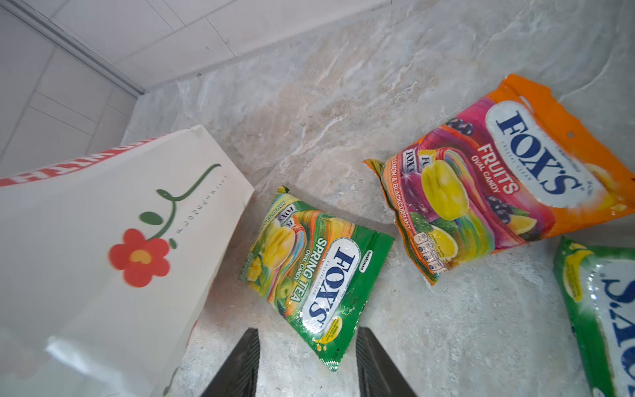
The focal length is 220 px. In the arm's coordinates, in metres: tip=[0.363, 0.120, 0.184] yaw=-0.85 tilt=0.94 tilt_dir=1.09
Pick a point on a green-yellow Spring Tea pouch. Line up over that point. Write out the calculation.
Green-yellow Spring Tea pouch: at (316, 264)
Spot straight below the gripper: (374, 322)
Gap right in the image ~ -0.052 m
Gap up in the image ~ 0.056 m
Image right, in the arm's axes = (cos(yaw), sin(yaw)) = (cos(-0.85), sin(-0.85)) = (0.660, -0.751)
Image up, in the arm's axes = (-sin(yaw), cos(yaw)) = (0.751, 0.660)
Move = gap right * image right + gap up * image up = -0.052 * (0.660, -0.751) + 0.056 * (0.751, 0.660) = (0.008, 0.076) m
New position = tip + move = (0.363, 0.120) + (0.008, 0.076) = (0.371, 0.196) m
Length of the move = sqrt(0.008**2 + 0.076**2) = 0.076 m
Lined up to begin with (within 0.02 m)? 0.076 >= 0.02, so no
